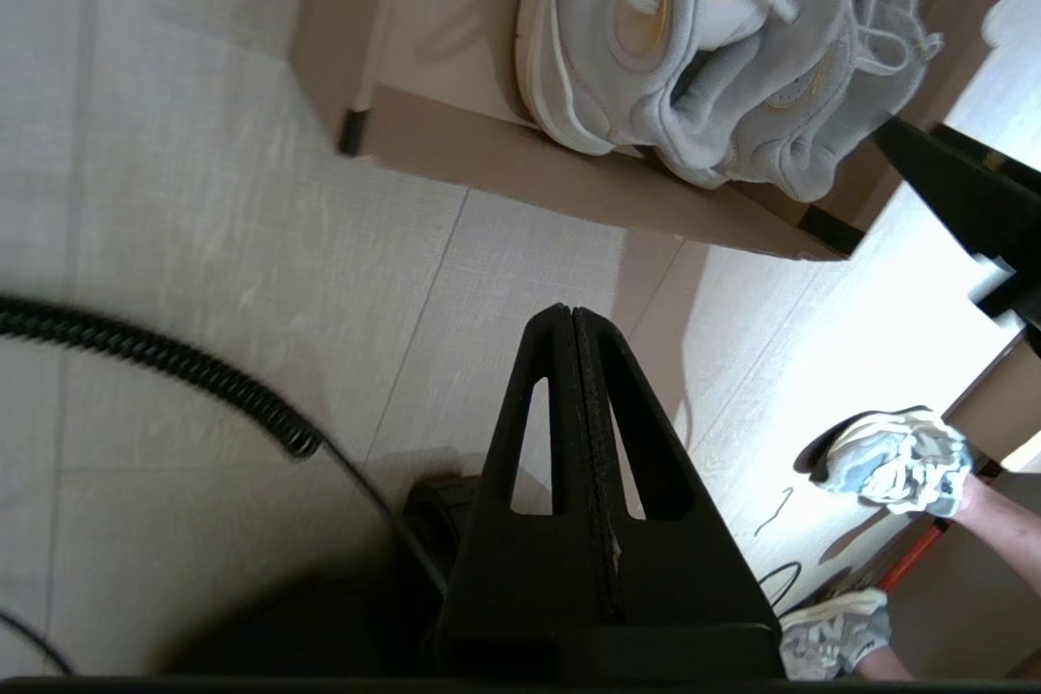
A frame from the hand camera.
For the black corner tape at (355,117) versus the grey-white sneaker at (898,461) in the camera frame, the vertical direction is up.
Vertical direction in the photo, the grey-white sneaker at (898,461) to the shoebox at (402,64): up.
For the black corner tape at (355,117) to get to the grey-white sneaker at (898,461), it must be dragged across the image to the right.
